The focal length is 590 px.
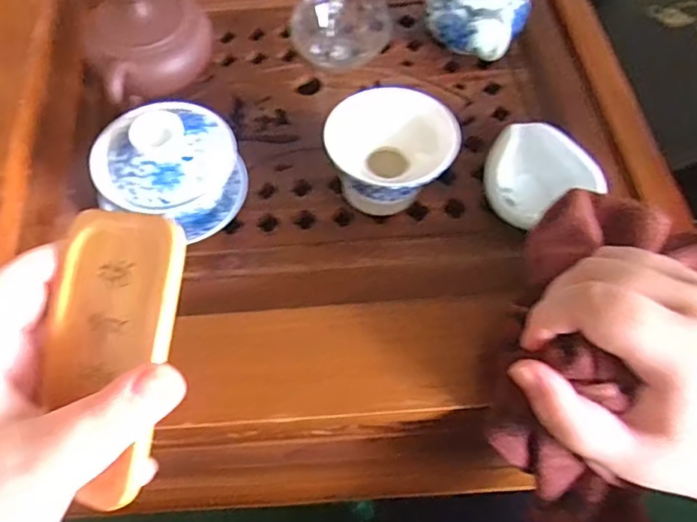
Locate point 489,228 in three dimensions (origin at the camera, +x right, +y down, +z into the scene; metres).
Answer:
(0.098, -0.022, 0.429)

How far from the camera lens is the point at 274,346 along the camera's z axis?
324 mm

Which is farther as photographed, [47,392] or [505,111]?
[505,111]

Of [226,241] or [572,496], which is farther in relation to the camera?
[226,241]

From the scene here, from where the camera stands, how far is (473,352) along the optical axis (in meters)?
0.34

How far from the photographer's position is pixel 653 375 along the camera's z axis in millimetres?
264

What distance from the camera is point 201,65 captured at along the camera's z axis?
0.48 meters

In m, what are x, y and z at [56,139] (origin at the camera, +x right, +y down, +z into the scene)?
(-0.233, -0.097, 0.448)

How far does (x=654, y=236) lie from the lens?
1.129 feet

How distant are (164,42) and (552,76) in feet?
1.03

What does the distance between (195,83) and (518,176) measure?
0.28m

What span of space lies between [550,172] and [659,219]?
103 millimetres

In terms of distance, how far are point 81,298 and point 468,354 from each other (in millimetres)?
211

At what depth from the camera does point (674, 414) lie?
26.5 cm

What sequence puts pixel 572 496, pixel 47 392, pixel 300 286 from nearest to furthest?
1. pixel 47 392
2. pixel 572 496
3. pixel 300 286

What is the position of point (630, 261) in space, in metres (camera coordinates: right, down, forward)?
(0.130, 0.001, 0.290)

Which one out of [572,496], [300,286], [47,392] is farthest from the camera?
[300,286]

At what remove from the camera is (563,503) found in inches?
14.03

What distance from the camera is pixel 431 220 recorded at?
436 millimetres

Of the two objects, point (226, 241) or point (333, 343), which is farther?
point (226, 241)

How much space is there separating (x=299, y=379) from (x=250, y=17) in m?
0.36

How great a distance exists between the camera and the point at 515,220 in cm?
41.7

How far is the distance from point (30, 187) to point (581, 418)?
394 millimetres
